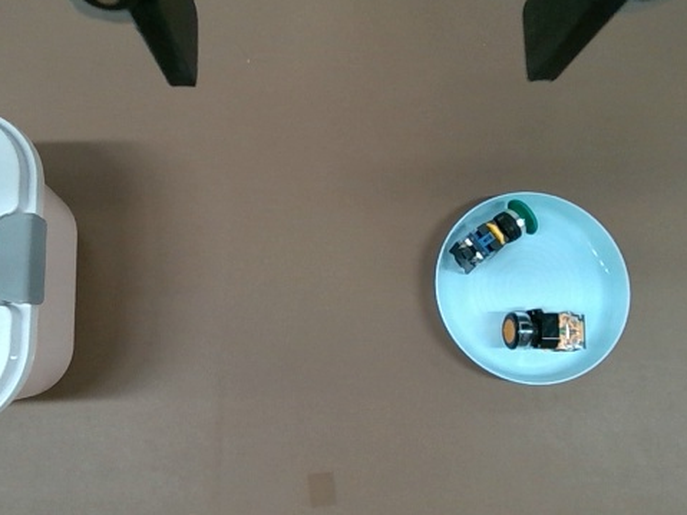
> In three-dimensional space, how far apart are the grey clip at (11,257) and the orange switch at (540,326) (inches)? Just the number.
17.1
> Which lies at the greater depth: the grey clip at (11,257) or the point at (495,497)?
point at (495,497)
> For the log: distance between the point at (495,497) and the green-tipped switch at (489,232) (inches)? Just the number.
9.6
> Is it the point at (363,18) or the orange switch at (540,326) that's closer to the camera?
orange switch at (540,326)
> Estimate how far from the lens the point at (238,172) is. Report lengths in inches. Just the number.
21.9
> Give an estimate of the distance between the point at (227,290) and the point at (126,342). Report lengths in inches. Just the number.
4.2
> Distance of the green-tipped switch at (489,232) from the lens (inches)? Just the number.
20.4
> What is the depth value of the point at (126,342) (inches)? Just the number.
20.3
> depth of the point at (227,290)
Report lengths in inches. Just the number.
20.9
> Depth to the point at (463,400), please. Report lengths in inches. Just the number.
20.5
